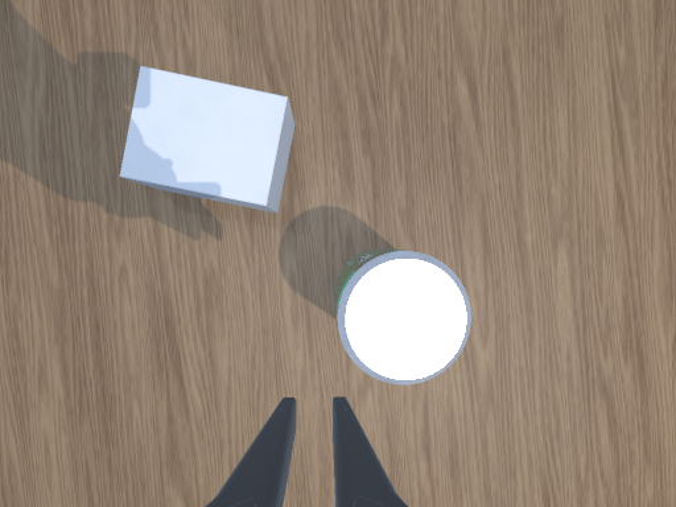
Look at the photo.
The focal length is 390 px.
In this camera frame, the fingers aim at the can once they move up.
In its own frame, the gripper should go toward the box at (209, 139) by 0.072 meters left and 0.123 meters up.
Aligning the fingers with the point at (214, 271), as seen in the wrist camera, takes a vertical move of 0.033 meters up.
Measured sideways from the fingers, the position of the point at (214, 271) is 0.087 meters left.
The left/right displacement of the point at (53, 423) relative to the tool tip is 0.216 meters left.
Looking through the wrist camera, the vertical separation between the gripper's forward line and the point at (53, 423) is 0.089 meters down.
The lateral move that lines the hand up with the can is 0.044 meters right.
